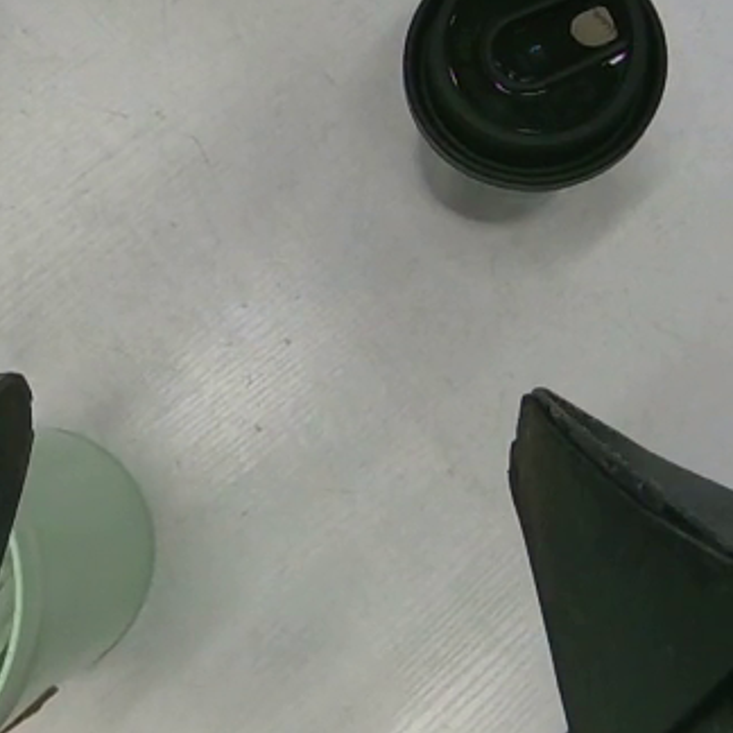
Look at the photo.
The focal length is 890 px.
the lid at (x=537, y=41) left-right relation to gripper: Right.
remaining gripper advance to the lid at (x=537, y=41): 17.4 cm.
